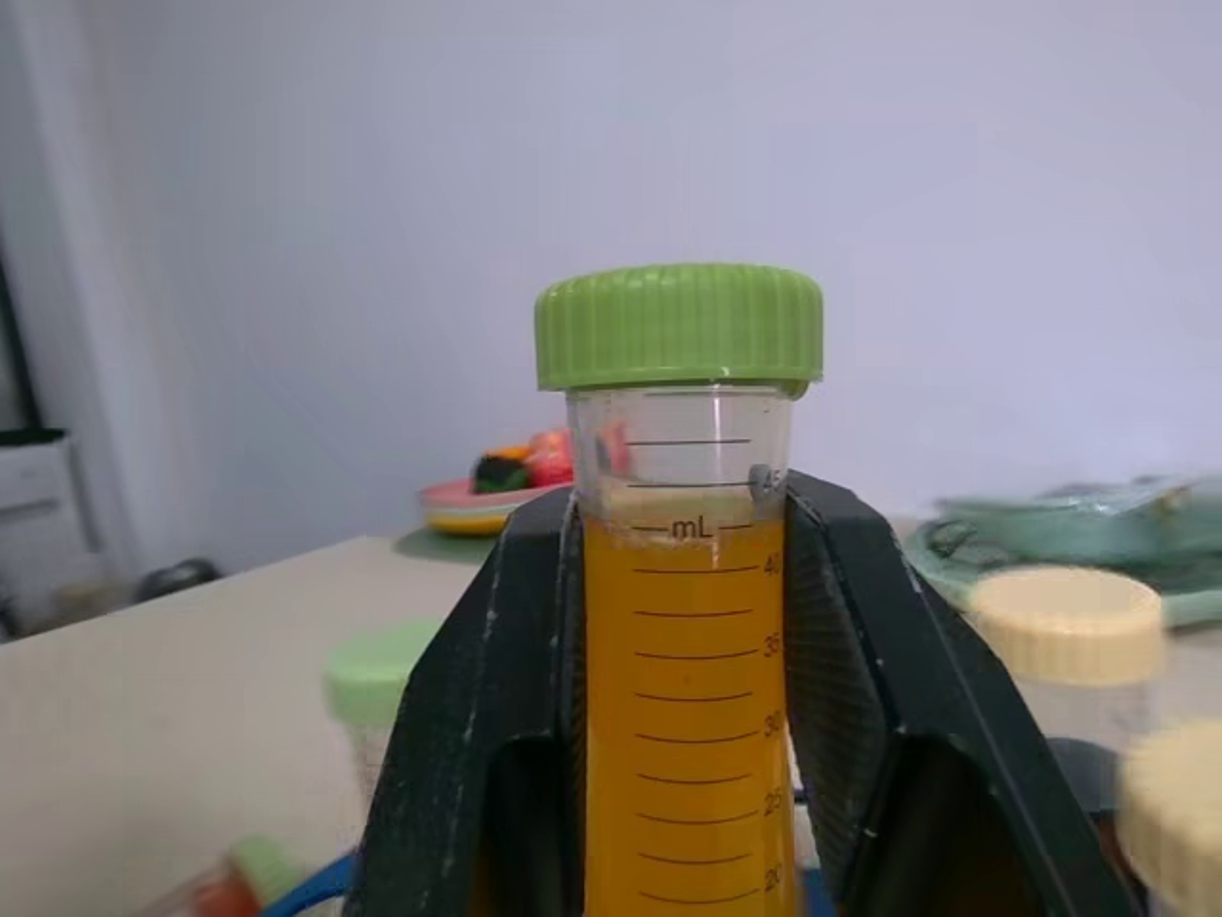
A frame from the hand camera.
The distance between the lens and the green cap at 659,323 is 7 cm.
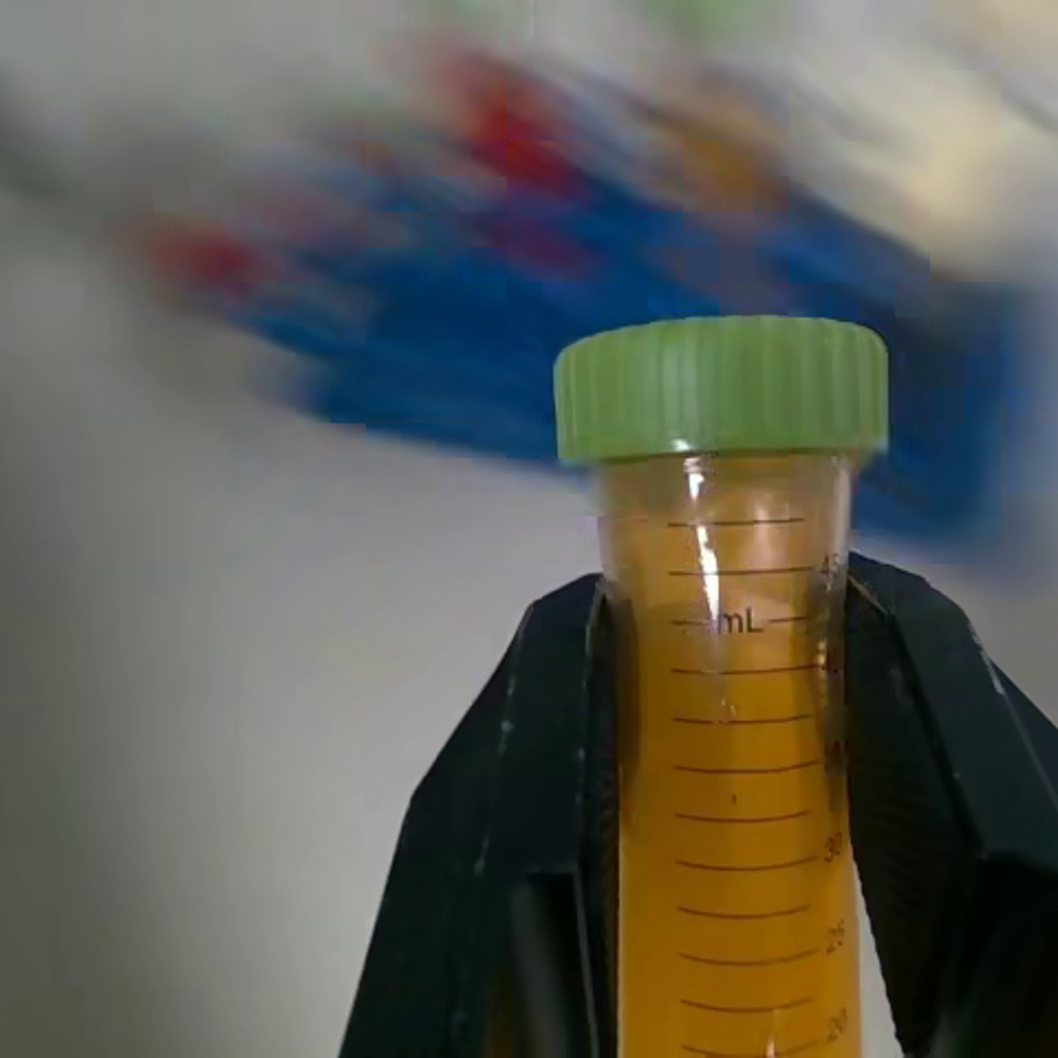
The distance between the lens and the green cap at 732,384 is 8 cm.
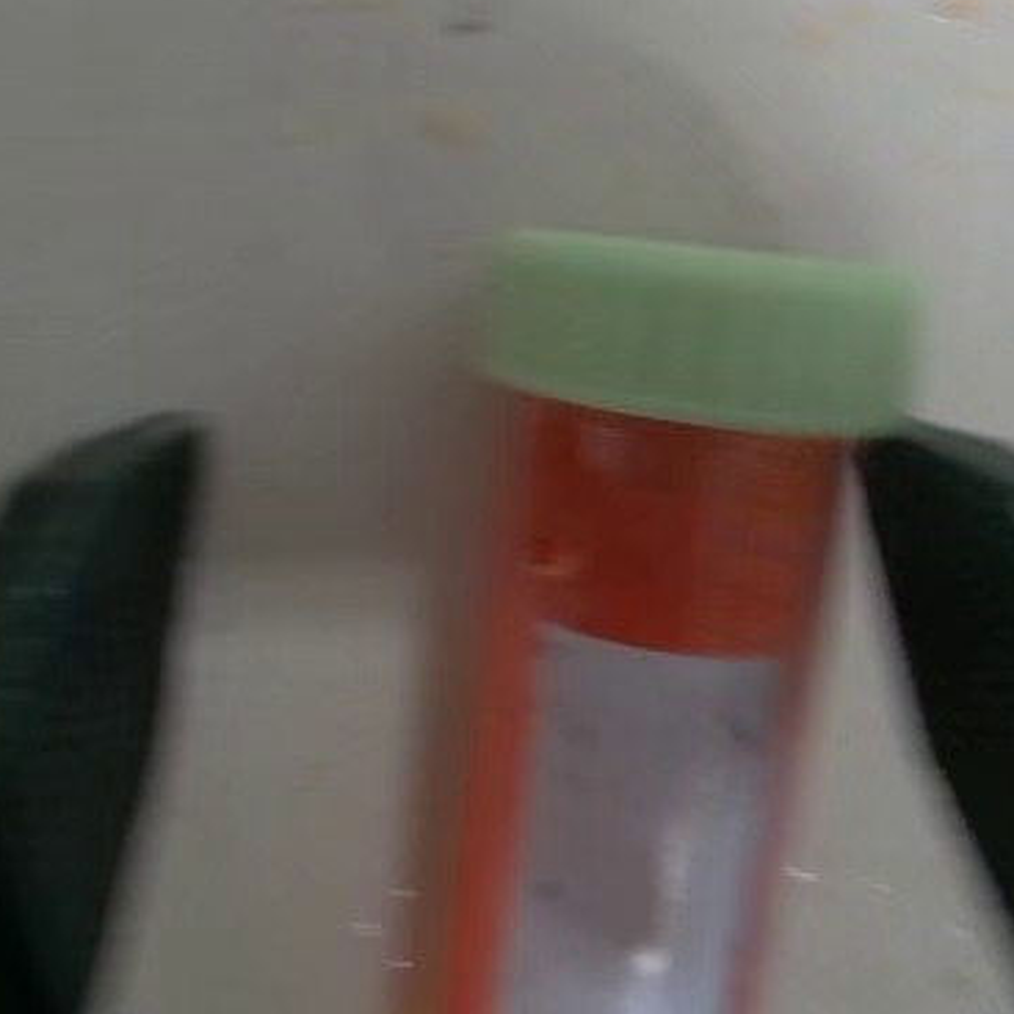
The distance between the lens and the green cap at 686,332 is 9 cm.
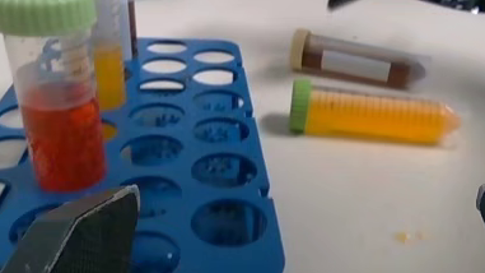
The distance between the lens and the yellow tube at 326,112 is 34 cm.
